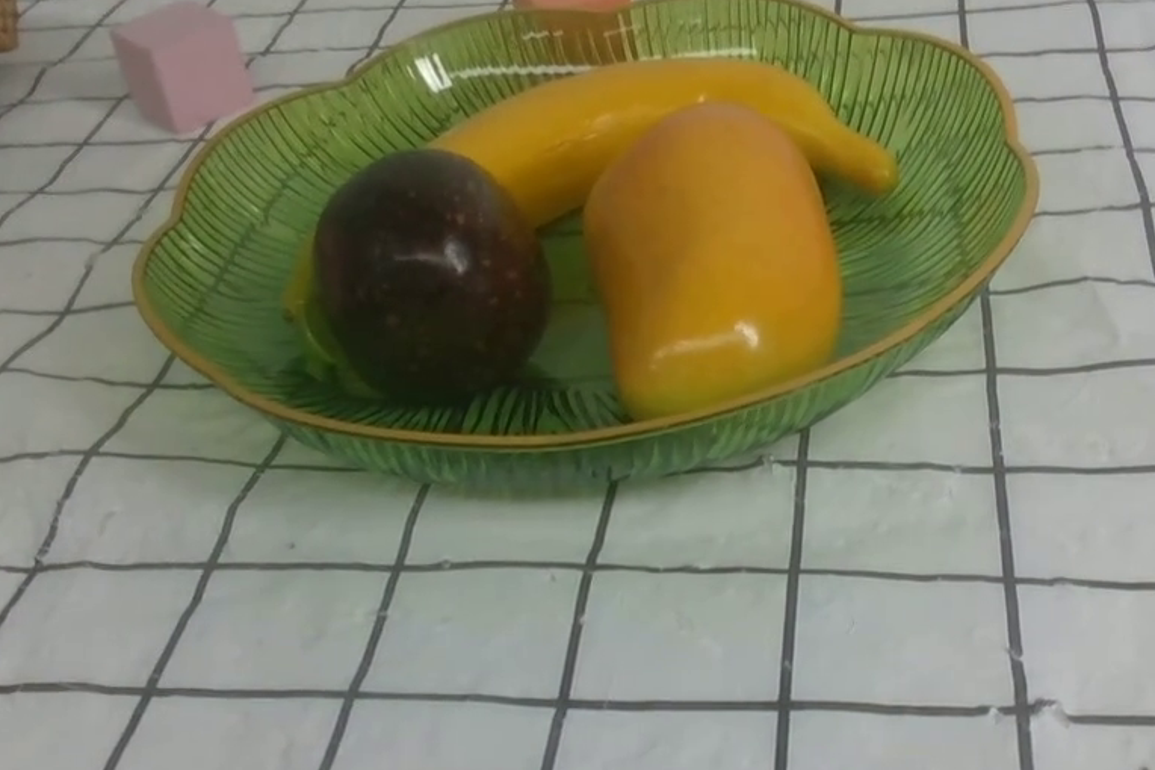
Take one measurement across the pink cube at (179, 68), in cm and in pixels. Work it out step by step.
Actual span ≈ 4.5 cm
Edge pixels: (129, 87), (239, 46)
Span in the image = √((239 − 129)² + (87 − 46)²) = 117 px
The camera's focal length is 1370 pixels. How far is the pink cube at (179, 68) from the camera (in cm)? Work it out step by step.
Distance = focal length × actual span ÷ span in the image = 1370 × 4.5 ÷ 117 = 52.7 cm
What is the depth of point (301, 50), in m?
0.581
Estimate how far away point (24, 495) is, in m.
0.371
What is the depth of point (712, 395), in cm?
32.0
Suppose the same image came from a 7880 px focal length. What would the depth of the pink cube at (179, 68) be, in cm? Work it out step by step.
Distance = focal length × actual span ÷ span in the image = 7880 × 4.5 ÷ 117 = 303.1 cm
